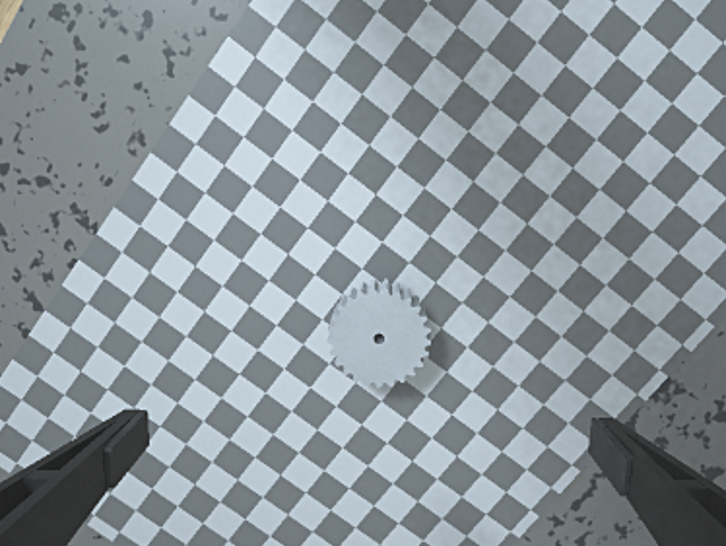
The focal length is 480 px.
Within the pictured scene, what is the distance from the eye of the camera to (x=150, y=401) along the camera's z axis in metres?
0.268

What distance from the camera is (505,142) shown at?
22.3 cm

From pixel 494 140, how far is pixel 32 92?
22.7cm

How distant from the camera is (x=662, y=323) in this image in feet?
0.783

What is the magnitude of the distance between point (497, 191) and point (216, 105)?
0.470 ft

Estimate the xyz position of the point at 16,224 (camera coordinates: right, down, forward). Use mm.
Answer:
(-177, -26, 251)

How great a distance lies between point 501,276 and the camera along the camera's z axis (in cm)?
23.9

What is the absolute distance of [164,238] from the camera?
0.246 meters

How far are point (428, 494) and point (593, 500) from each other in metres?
0.090

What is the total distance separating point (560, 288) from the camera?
0.238m

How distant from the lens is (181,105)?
231 millimetres

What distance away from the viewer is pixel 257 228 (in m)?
0.241

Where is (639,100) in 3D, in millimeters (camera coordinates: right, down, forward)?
(131, -82, 214)

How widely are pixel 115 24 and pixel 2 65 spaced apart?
6.0cm

